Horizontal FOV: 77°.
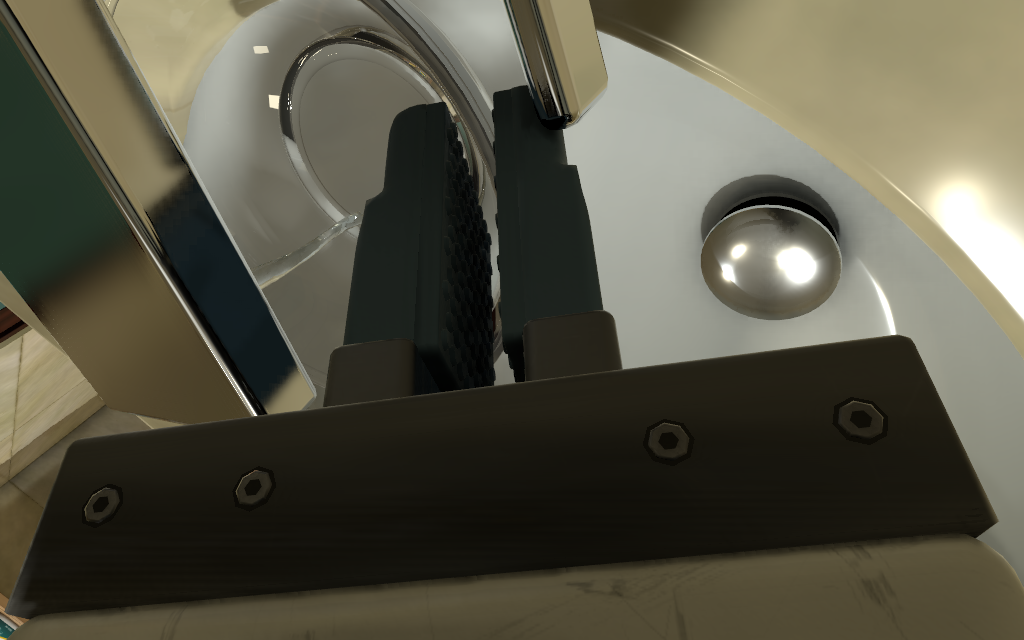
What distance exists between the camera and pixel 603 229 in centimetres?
36.1

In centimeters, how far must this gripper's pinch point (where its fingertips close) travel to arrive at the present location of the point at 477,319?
3.3

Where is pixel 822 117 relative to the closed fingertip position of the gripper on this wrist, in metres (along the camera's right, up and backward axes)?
(0.080, 0.021, -0.029)

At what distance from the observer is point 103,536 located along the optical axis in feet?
0.23

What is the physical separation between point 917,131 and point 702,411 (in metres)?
0.13

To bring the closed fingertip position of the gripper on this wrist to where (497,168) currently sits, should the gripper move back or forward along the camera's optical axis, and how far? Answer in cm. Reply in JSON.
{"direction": "back", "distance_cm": 2.8}

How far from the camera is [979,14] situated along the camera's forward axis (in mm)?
133

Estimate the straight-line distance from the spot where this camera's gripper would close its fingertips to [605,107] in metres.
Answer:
0.20

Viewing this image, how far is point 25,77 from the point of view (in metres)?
0.08

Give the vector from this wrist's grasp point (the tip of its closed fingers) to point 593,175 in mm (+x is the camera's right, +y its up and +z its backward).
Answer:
(47, 47, -213)

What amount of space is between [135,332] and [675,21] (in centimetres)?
13.8

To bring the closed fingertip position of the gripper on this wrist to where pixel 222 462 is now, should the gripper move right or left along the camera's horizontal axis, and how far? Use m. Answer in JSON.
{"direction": "left", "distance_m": 0.028}

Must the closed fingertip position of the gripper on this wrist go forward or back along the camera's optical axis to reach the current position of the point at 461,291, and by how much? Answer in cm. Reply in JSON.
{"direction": "back", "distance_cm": 2.8}

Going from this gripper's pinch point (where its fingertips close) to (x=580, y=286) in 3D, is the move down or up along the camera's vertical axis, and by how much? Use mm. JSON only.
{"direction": "down", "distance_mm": 24}

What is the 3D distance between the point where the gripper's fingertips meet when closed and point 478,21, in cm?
18.0

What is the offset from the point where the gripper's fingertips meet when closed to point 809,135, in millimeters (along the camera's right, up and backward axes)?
(78, 17, -34)

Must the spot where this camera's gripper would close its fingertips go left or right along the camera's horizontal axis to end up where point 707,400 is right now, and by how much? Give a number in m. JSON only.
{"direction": "right", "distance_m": 0.024}

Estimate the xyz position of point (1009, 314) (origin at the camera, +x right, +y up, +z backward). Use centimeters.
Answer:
(12.8, 0.1, -16.6)

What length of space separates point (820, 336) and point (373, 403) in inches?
12.87

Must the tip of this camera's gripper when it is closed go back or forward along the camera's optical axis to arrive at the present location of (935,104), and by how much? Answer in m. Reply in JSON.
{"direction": "forward", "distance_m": 0.018}
